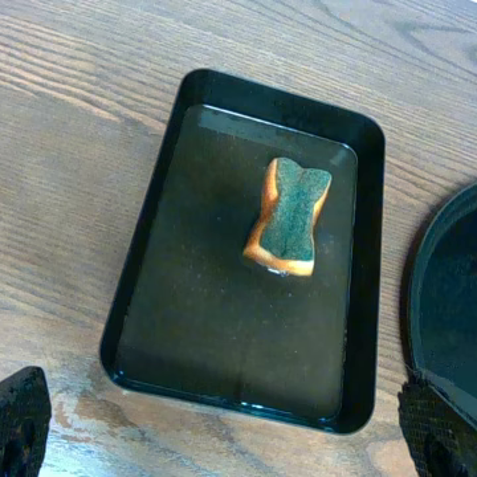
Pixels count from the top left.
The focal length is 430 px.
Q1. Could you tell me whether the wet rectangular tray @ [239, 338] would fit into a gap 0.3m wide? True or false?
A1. True

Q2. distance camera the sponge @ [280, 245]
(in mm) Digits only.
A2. 332

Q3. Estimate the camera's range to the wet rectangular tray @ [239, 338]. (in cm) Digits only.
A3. 32.6

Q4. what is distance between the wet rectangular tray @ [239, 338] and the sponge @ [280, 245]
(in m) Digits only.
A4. 0.077

